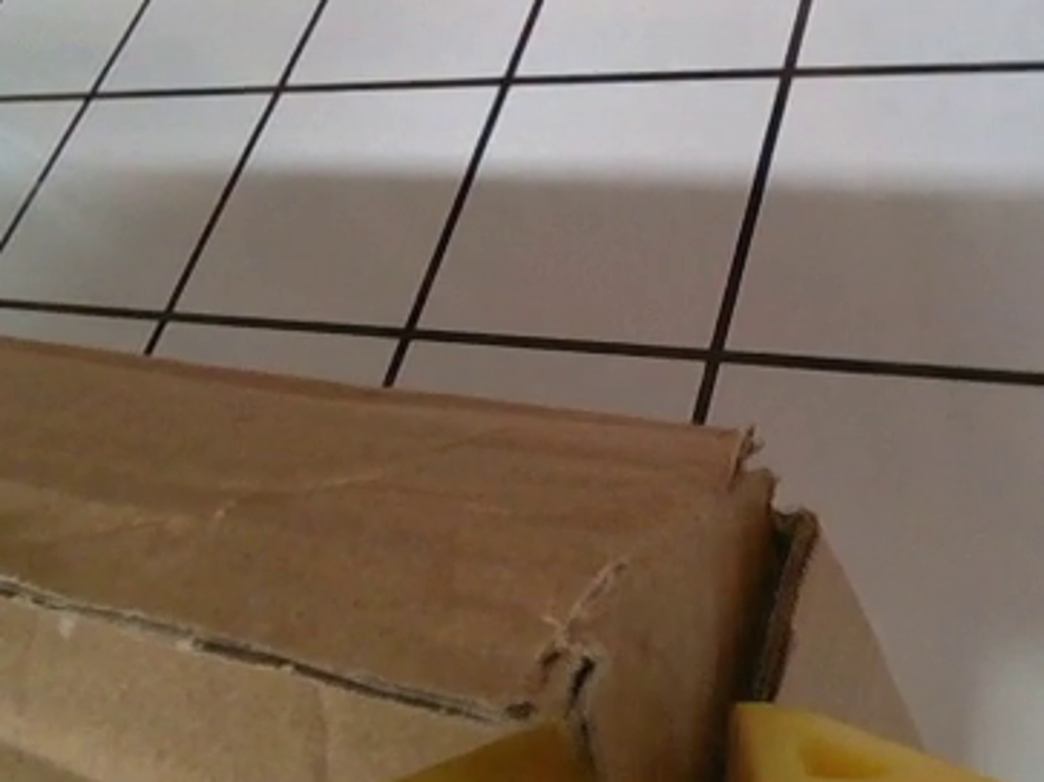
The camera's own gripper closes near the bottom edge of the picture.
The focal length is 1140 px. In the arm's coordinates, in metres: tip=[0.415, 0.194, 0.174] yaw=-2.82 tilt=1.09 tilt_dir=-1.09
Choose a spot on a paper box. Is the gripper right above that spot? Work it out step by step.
Paper box: at (171, 516)
Where the gripper would land: (682, 773)
Gap right in the picture ≈ -0.048 m
Gap up in the picture ≈ 0.026 m
Picture right, in the arm's axes = (cos(yaw), sin(yaw)) = (cos(-2.82), sin(-2.82)) = (-0.949, -0.316)
Picture up, in the arm's axes = (-sin(yaw), cos(yaw)) = (0.316, -0.949)
Move = gap right × picture right + gap up × picture up = -0.048 × (-0.949, -0.316) + 0.026 × (0.316, -0.949) = (0.054, -0.010) m
Target = tip + move = (0.415, 0.194) + (0.054, -0.010) = (0.469, 0.184) m
Distance to move = √(0.054² + (-0.010)²) = 0.055 m
Lined up (within 0.02 m)? 0.055 ≥ 0.02, so no
